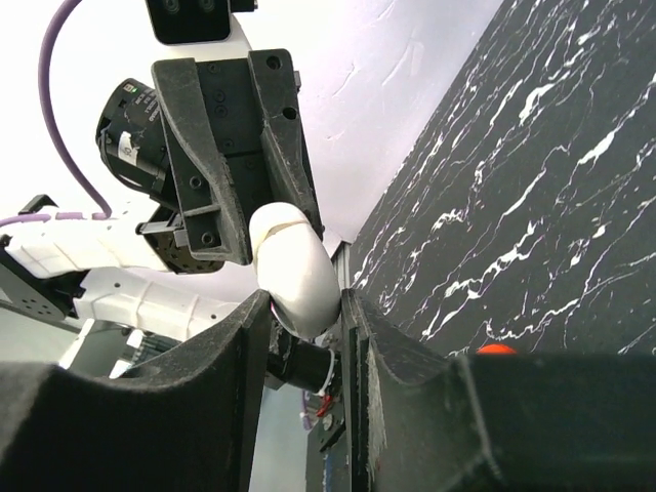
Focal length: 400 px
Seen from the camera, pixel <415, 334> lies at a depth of 40.2 centimetres.
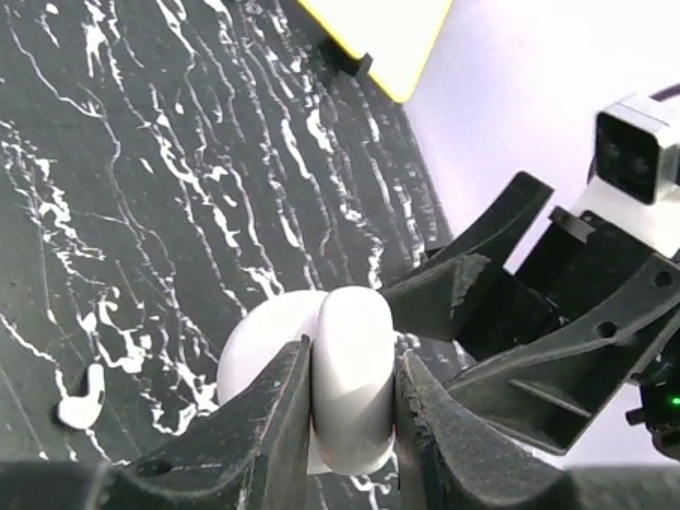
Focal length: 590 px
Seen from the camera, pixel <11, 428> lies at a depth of 24.6 centimetres.
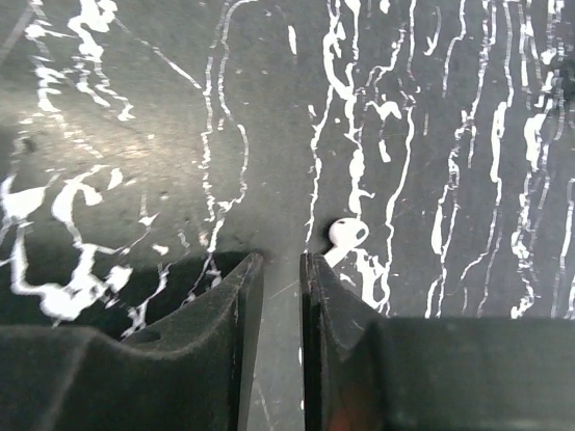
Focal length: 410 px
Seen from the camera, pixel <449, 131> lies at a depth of 22.7 centimetres.
